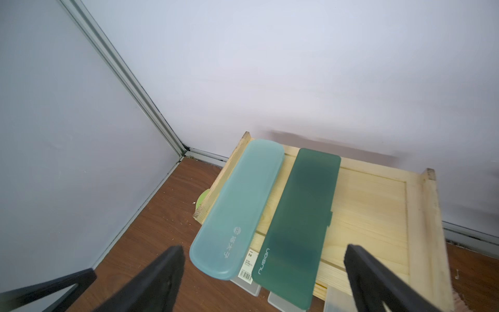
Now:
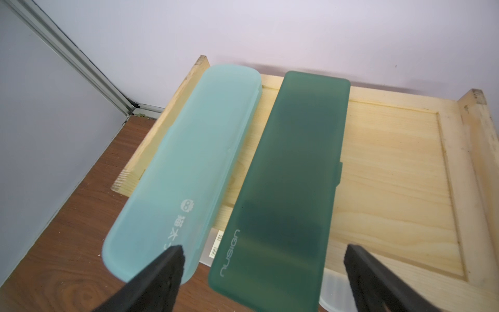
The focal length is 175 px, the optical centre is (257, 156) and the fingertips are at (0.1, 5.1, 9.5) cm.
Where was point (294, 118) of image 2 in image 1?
[304, 181]
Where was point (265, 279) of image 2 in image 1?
[283, 278]
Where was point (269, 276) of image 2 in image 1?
[285, 277]
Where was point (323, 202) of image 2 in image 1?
[318, 236]
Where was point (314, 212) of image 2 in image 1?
[312, 242]
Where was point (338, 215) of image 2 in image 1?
[329, 247]
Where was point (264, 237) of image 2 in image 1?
[283, 254]
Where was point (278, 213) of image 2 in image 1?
[292, 241]
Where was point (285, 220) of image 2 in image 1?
[295, 246]
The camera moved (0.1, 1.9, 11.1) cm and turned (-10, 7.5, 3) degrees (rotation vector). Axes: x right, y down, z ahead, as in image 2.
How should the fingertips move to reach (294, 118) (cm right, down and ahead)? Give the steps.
In image 1: (304, 181)
Lens distortion: small, but non-square pixels can throw off triangulation
Estimated depth ≈ 17.5 cm
Right of the camera ≈ 3.7 cm
Down from the camera ≈ -3.5 cm
From the fingertips = (right, down, depth) − fingertips = (3.7, -3.5, 17.5) − (0.1, 5.1, 9.5) = (3.6, -8.6, 8.0) cm
Between the fingers? no
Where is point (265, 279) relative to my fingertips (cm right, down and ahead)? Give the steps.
In image 1: (283, 278)
Lens distortion: small, but non-square pixels can throw off triangulation
Estimated depth ≈ 11.2 cm
Right of the camera ≈ 0.5 cm
Down from the camera ≈ 7.3 cm
From the fingertips = (right, down, depth) − fingertips = (0.5, 7.3, 11.2) − (0.1, 5.1, 9.5) = (0.4, 2.2, 1.7) cm
Between the fingers? no
